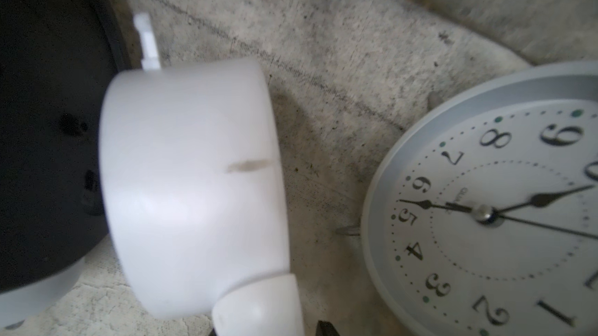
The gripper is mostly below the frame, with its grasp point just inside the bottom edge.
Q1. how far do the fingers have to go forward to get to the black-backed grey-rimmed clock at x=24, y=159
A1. About 0.005 m

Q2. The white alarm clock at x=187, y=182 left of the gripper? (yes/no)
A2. Yes

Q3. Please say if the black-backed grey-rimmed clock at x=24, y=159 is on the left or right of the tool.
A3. Left

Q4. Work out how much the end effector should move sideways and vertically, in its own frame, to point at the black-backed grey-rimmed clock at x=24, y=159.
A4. 0.077 m left and 0.066 m up

